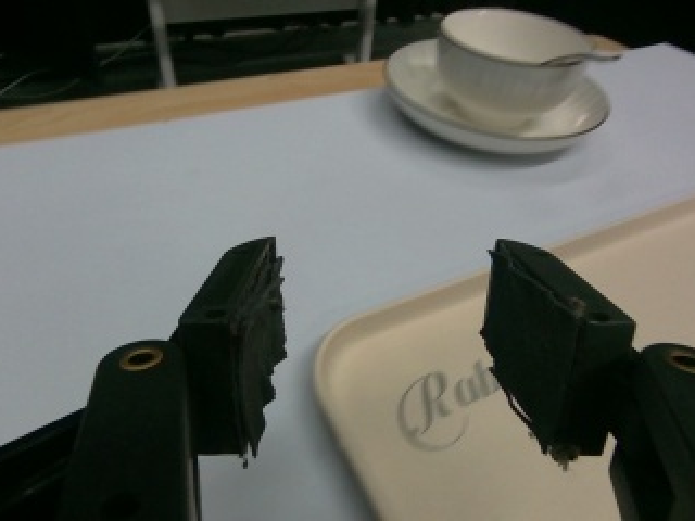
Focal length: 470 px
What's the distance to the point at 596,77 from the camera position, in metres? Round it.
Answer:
Roughly 0.50 metres.
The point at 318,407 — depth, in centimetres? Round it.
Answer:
20 centimetres or so.
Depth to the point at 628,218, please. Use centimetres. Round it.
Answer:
Its depth is about 30 centimetres.
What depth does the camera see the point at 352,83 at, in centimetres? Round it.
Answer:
Estimated at 48 centimetres.
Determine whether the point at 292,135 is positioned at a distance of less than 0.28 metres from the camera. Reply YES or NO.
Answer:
NO
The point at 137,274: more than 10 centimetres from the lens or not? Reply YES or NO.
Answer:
YES
